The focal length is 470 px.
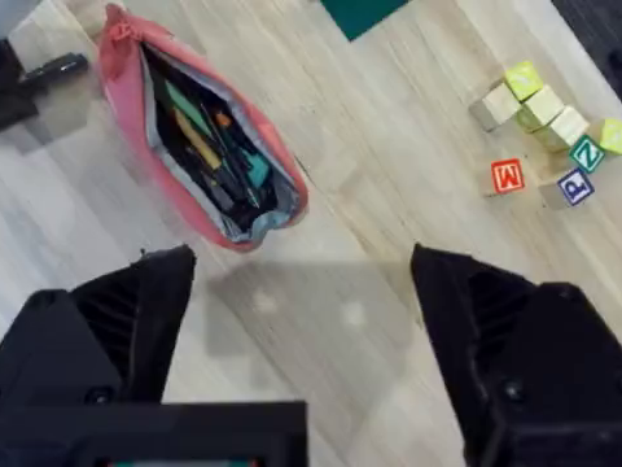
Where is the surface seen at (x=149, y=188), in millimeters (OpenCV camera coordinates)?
(-150, -42, 436)

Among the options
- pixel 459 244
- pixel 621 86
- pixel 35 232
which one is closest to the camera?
pixel 35 232

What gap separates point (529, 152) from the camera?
1.593 feet

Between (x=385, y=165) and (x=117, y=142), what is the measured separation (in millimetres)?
255

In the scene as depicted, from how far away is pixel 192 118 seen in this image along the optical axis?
0.411 meters

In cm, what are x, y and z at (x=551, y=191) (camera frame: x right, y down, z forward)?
(23.6, -4.2, 47.1)

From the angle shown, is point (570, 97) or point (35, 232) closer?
point (35, 232)

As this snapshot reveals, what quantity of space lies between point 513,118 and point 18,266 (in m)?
0.494

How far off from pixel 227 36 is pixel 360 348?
324 mm

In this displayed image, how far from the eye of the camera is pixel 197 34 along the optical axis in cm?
44.6

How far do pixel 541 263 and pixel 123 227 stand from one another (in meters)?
0.408

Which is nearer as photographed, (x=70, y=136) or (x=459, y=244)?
(x=70, y=136)

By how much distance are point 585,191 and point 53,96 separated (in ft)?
1.661

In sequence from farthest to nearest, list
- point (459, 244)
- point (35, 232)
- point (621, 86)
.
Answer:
1. point (621, 86)
2. point (459, 244)
3. point (35, 232)

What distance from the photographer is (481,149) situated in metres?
0.479

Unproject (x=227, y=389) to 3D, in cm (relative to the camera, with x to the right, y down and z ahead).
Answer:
(-7.7, 14.5, 43.9)

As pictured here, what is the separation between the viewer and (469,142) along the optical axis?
47.8 cm

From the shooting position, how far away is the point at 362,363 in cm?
45.6

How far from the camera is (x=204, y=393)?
43.6 cm

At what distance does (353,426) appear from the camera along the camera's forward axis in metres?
0.453

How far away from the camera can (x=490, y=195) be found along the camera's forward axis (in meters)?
0.476

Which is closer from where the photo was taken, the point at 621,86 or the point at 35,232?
the point at 35,232

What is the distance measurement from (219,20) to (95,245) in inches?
9.56
